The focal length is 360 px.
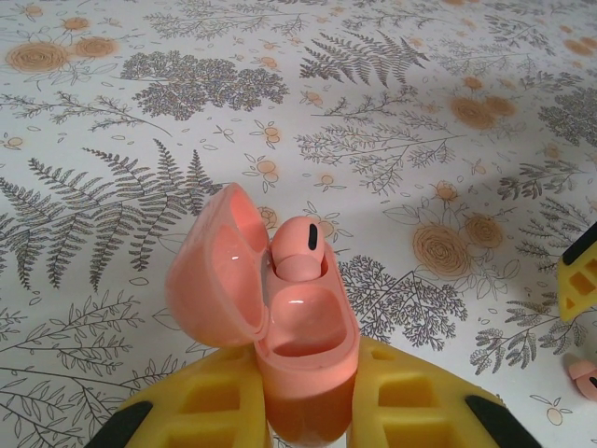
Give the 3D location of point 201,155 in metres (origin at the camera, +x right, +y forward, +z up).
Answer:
(-0.068, 0.246, 0.047)

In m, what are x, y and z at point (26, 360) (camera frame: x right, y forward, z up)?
(-0.121, 0.158, -0.060)

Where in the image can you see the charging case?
(303, 355)

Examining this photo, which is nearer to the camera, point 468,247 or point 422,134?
point 468,247

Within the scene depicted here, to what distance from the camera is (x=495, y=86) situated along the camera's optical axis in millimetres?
379

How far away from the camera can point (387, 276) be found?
21.7 cm

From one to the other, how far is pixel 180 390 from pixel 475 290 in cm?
20.2

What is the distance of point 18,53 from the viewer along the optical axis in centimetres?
27.3

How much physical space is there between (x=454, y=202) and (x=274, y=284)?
0.22 m

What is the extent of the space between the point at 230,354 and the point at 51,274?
0.497ft

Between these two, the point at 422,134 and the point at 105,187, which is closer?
the point at 105,187

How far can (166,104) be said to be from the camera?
0.887 ft

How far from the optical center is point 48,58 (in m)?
0.28

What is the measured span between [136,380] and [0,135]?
0.597 feet

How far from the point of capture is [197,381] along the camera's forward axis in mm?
70

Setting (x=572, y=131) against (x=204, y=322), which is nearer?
(x=204, y=322)

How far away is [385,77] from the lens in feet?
1.14

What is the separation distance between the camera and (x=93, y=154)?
0.23 meters
